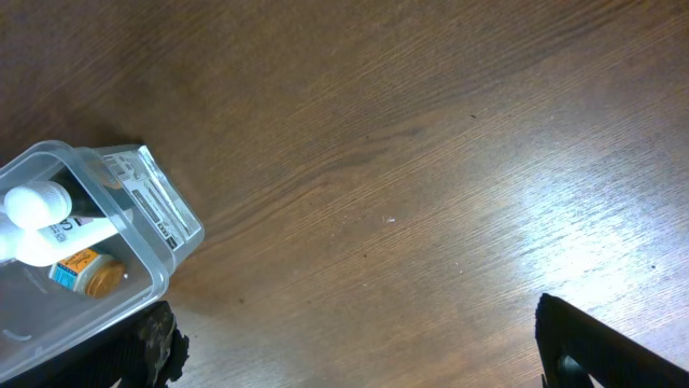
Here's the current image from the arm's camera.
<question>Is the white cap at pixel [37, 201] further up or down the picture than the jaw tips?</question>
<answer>up</answer>
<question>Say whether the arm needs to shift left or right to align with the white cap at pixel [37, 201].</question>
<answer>left</answer>
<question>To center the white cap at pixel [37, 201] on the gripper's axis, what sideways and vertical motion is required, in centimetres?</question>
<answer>left 19.7 centimetres and down 2.6 centimetres</answer>
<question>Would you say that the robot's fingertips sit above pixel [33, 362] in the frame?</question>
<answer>yes</answer>
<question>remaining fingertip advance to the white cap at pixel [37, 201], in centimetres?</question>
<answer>approximately 12.7 centimetres</answer>
